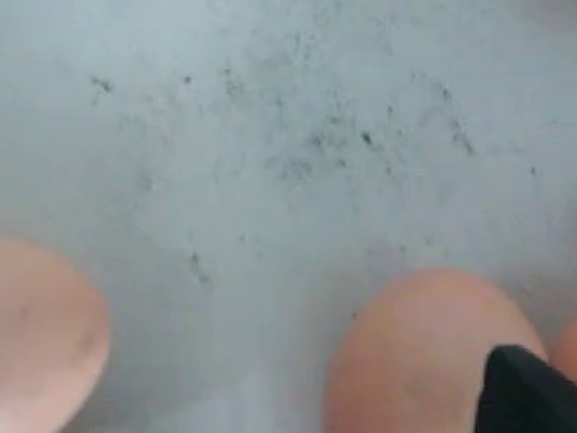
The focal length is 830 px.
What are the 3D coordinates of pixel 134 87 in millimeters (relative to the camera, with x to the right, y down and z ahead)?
(-31, -26, 166)

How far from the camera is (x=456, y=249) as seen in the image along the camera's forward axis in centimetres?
18.2

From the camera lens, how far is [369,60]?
17.6 cm

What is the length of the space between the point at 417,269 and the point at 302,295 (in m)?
0.026

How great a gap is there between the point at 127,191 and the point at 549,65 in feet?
0.312

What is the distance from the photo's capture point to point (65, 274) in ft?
0.462

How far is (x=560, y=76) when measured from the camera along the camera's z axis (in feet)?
0.610

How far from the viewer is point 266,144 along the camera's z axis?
0.172m

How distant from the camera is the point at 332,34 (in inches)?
6.85

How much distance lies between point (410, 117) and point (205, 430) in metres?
0.078

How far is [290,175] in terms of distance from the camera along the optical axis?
173 mm

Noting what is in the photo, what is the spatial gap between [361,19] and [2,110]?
0.249 ft

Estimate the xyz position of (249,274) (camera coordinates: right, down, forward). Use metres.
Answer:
(-0.008, 0.012, 0.172)

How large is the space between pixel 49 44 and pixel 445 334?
9.3 cm

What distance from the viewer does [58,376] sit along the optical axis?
0.132m

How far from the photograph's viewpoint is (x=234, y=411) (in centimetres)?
17.2

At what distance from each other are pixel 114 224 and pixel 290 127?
1.63 inches

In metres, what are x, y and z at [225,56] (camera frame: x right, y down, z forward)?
(-0.013, -0.033, 0.169)
